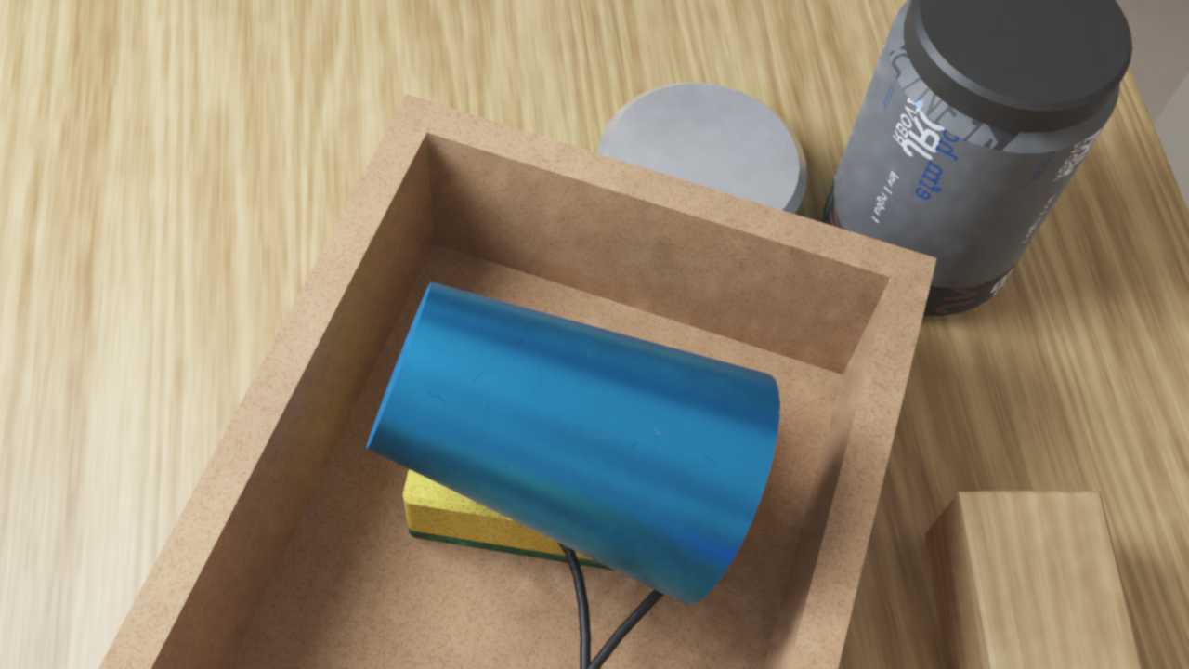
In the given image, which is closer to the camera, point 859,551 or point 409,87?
point 859,551

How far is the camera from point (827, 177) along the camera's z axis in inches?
22.49

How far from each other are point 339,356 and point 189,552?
9.3 cm

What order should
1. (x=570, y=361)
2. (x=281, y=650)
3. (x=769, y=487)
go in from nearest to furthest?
(x=570, y=361)
(x=281, y=650)
(x=769, y=487)

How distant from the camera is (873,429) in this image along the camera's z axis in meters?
0.427

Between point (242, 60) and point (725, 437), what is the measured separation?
31.8 cm

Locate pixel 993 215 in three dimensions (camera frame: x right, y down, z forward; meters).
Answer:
(0.143, -0.043, 0.471)

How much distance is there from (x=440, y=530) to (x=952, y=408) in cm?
20.7

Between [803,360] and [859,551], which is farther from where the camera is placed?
[803,360]

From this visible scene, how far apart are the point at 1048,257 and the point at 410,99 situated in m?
0.276

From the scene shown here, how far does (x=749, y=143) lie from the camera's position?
1.749ft

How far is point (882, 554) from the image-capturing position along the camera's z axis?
0.486m

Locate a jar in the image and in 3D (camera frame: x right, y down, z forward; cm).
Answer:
(977, 132), at (12.8, -6.7, 44.0)

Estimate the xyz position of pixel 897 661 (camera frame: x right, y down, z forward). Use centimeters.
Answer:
(10.7, 11.6, 46.6)

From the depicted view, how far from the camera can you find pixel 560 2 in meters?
0.612

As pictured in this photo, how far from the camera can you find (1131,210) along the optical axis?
574mm

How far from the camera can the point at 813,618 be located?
39.4 cm

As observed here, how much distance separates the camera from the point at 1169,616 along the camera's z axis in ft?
1.581
